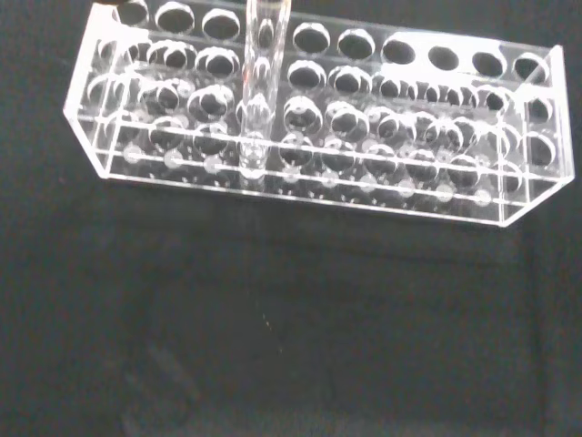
(1) Report the point-to-point distance between the tube at [256, 91] and the rack at [318, 137]. Measure in centimeters. Just the number.
Solution: 4.4
(2) Tell me how far it is between pixel [259, 55] and pixel [31, 406]. Measure in centimeters. Just the number.
Solution: 21.1
(3) For this image, determine the depth of the rack at [318, 137]. Measure in centimeters. Just the number.
Solution: 29.0
